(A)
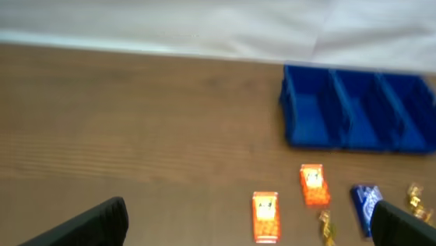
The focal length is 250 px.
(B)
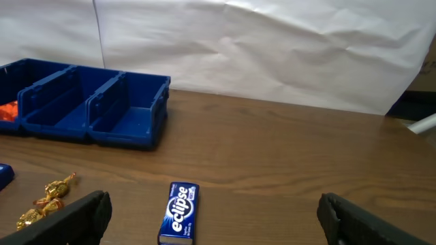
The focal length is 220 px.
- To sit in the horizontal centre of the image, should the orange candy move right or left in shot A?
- Left
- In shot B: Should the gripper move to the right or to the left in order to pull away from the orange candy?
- Right
